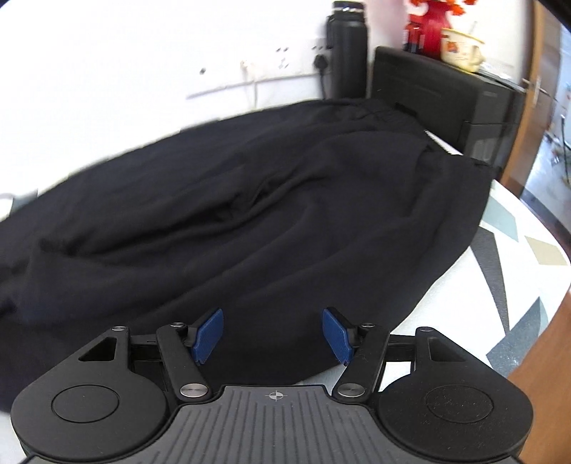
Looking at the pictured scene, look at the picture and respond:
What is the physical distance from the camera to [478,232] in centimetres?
23.6

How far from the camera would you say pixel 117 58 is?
0.34 m

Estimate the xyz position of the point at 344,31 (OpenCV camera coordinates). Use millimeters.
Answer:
(138, -419, 375)

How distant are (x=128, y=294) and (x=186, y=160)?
24.1 centimetres

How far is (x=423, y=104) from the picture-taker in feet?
1.36

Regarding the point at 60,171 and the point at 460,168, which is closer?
the point at 460,168

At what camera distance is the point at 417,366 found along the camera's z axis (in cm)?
6.3

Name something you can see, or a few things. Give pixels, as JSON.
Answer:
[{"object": "red ornament", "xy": [434, 21]}]

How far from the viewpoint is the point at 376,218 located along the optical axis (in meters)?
0.24

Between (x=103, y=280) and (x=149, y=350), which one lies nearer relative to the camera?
(x=149, y=350)

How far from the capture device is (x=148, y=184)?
1.096 feet

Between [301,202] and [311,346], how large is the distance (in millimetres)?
135

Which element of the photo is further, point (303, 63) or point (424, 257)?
point (303, 63)

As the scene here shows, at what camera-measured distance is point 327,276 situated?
19.1cm

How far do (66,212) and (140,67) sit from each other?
304mm

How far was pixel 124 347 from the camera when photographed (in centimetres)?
7.2

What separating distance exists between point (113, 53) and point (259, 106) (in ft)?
1.10

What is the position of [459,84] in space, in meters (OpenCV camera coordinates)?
(0.325, -0.285, 0.312)
